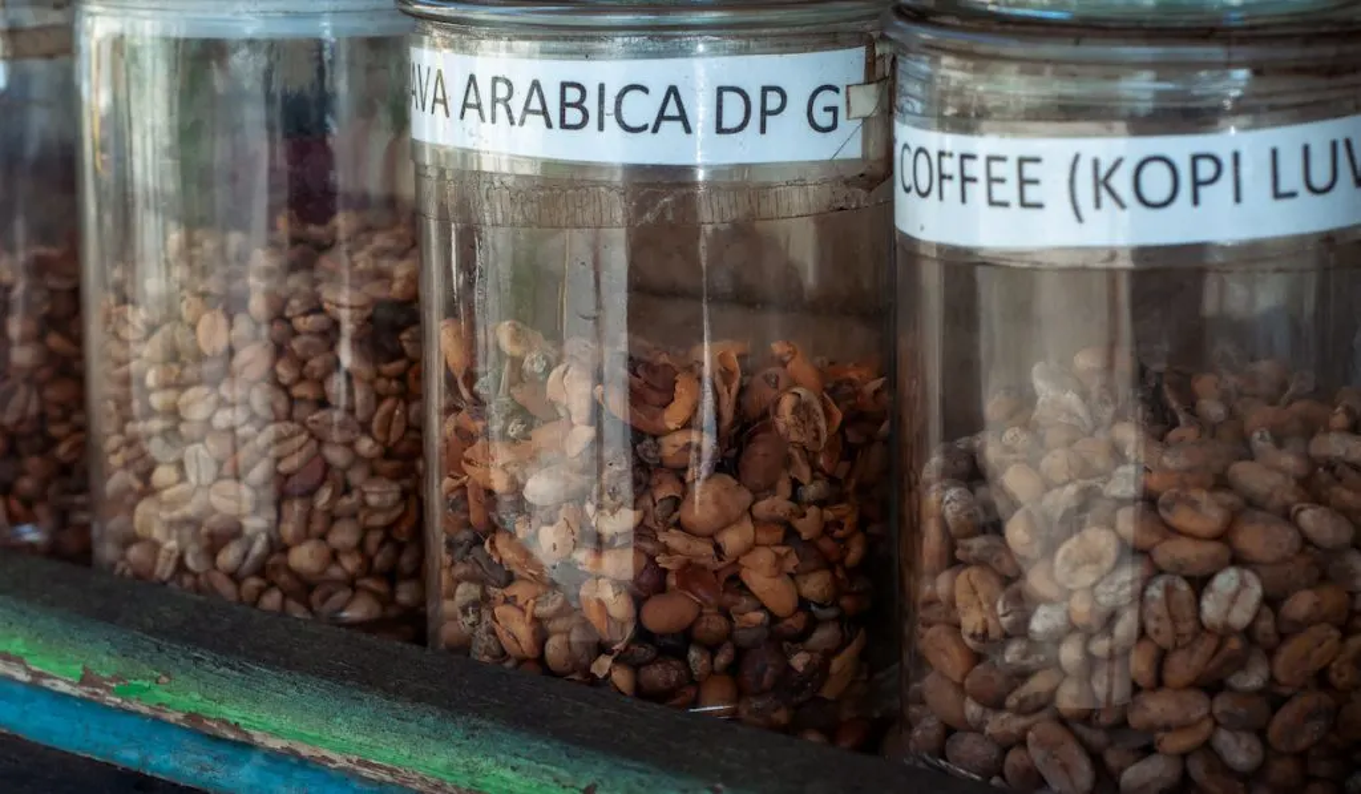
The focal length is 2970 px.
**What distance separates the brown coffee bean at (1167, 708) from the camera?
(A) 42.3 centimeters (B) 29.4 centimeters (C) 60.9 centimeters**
A

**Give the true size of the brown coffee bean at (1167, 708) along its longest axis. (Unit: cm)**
1.2 centimeters

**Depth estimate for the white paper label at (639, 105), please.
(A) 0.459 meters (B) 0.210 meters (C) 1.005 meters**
A

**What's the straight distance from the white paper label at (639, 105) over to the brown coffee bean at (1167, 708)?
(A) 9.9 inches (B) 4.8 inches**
B

